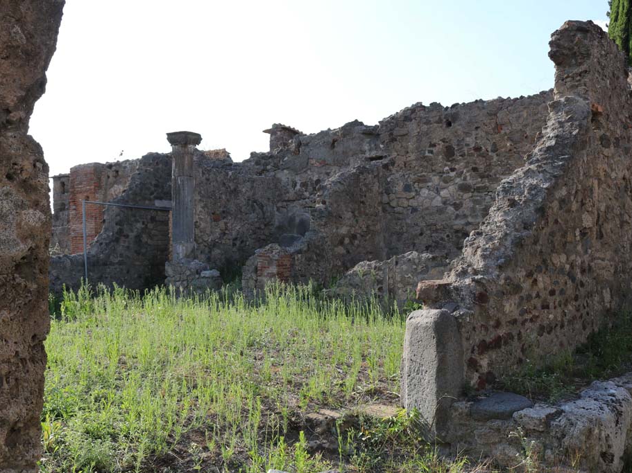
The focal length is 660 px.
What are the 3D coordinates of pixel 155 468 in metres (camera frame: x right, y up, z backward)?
(-0.90, -1.29, -3.67)

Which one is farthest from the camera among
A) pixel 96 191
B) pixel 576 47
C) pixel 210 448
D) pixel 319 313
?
pixel 96 191

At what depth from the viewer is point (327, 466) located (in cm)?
409

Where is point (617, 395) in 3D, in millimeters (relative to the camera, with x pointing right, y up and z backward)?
(2077, -1093, -4509)

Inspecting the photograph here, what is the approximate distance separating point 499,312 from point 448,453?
1.04 meters

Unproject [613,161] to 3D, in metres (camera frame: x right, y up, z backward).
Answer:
(2.85, 0.72, -6.28)

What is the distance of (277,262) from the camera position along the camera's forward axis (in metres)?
9.69

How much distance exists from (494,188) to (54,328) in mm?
6728

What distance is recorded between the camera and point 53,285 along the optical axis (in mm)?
10921

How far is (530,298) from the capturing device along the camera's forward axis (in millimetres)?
4938

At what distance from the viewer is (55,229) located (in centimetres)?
1828

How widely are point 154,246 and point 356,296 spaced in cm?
585

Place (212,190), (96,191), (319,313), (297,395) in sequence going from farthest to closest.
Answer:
(96,191)
(212,190)
(319,313)
(297,395)

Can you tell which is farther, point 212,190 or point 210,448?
point 212,190

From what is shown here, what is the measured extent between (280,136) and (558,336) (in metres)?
10.5

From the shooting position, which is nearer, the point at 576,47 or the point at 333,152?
the point at 576,47

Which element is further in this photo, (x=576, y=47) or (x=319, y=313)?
(x=319, y=313)

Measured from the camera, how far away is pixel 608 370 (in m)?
5.15

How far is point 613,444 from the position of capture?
14.1 ft

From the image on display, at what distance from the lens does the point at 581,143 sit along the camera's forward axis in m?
5.62

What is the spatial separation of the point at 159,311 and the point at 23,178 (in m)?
5.45

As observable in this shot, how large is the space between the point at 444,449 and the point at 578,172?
105 inches

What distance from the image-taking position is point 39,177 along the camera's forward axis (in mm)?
2086
